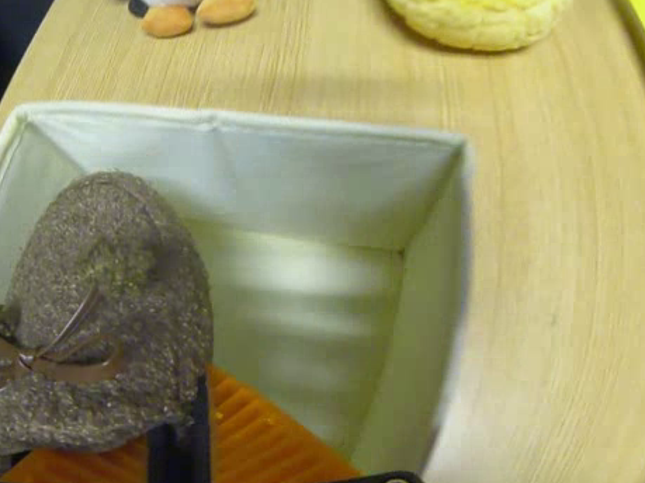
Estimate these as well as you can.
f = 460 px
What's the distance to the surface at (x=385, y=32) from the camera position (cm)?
36.5 cm.
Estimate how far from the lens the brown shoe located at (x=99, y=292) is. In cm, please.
11.4 cm.
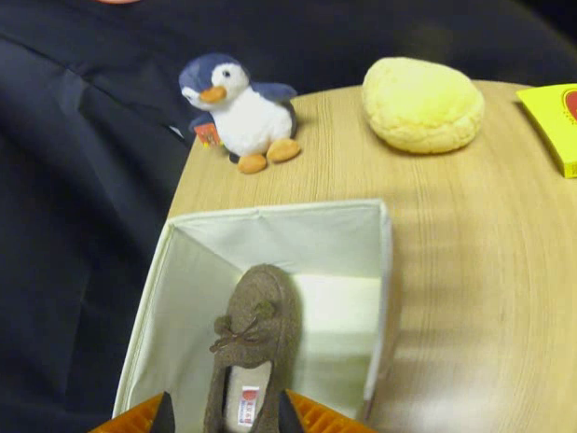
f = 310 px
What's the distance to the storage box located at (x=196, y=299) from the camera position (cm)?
27.4 cm.
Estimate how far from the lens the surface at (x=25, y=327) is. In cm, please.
47.1 cm.
